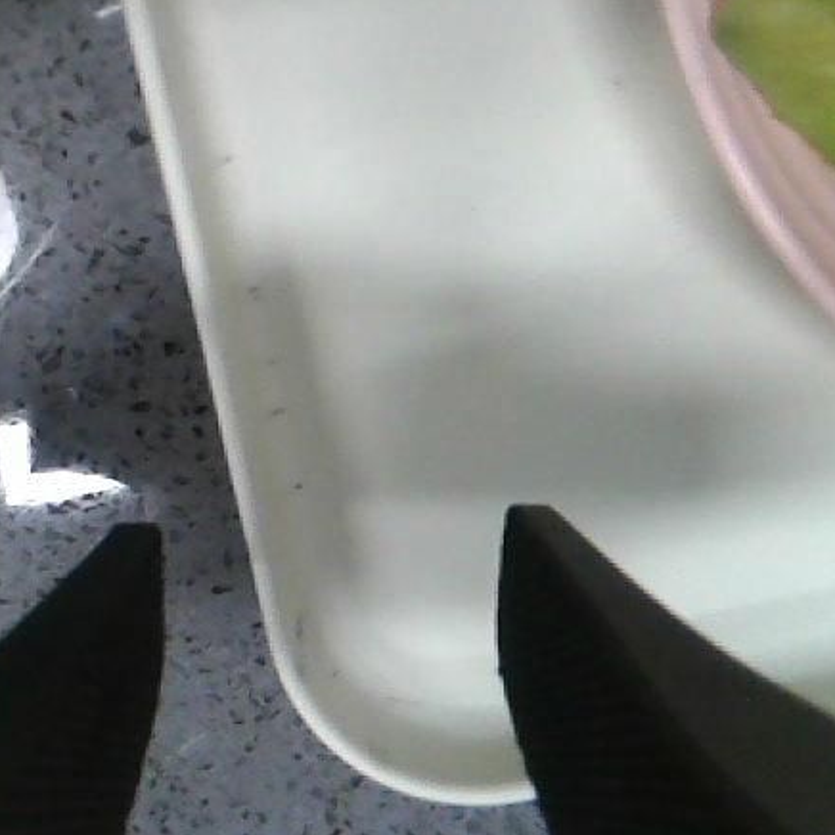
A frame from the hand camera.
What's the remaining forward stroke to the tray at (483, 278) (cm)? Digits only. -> 3.8
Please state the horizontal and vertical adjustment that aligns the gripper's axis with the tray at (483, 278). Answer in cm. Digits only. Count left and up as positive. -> (-2.5, 2.8)
